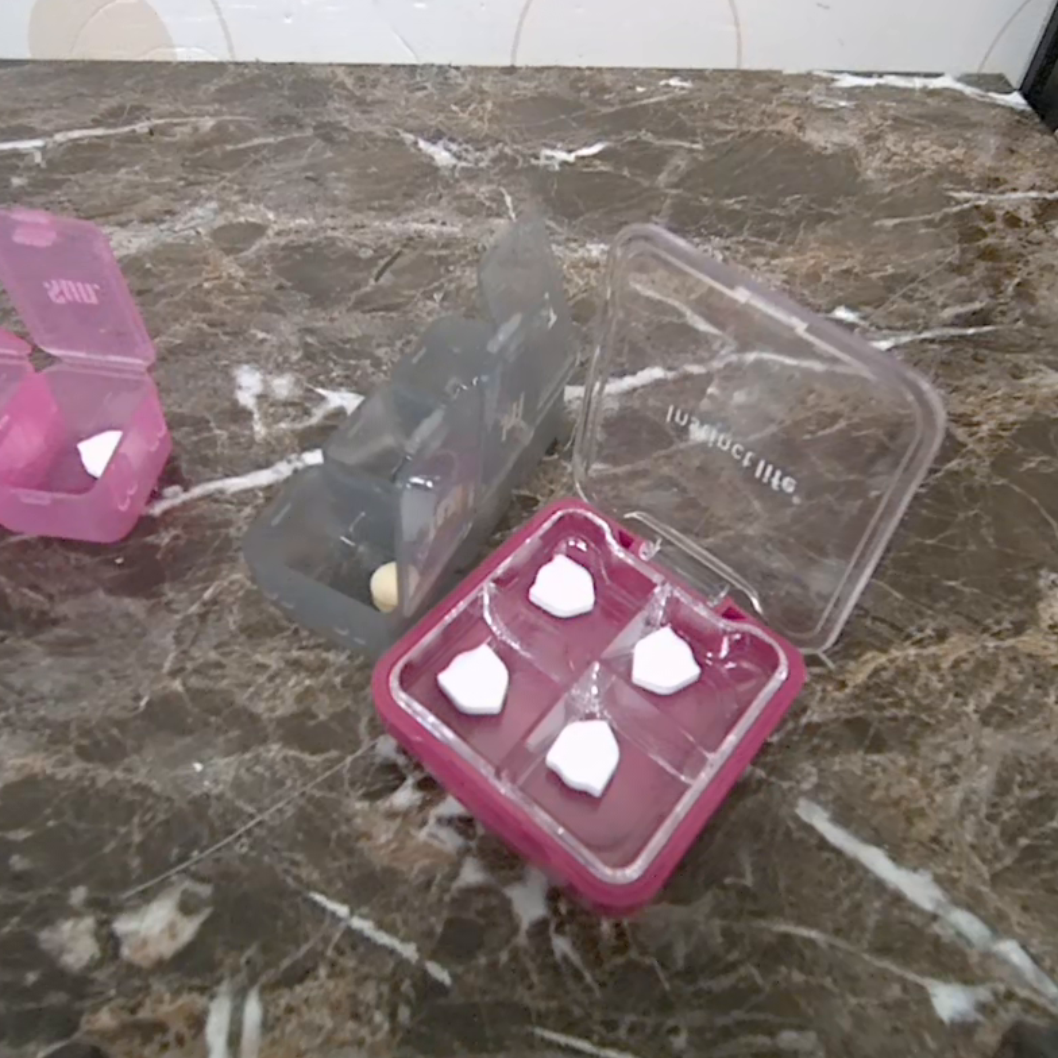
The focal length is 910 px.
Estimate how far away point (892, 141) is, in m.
0.348
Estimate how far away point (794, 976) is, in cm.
16.7
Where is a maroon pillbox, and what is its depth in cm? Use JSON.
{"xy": [566, 697], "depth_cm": 18.5}
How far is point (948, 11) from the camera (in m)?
0.406
